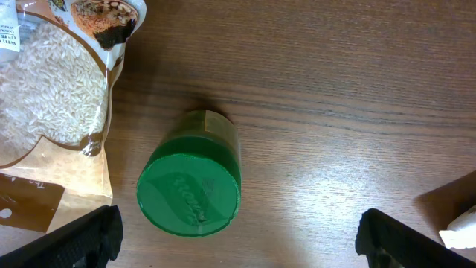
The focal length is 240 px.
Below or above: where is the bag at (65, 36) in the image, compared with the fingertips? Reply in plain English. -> In the image, the bag at (65, 36) is above the fingertips.
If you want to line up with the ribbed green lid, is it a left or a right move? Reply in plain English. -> To center on the ribbed green lid, the arm must translate left.
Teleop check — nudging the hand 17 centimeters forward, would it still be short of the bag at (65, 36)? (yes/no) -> no
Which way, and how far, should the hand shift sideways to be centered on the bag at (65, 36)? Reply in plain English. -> Relative to the jaws, the side-to-side position of the bag at (65, 36) is 12.0 centimeters to the left.
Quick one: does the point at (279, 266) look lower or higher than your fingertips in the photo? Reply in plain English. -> The point at (279, 266) is lower in the photo.
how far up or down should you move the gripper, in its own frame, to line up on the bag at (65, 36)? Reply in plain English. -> Viewed through the wrist-mounted camera, the bag at (65, 36) is displaced vertically from the gripper's boresight by 6.3 centimeters up.
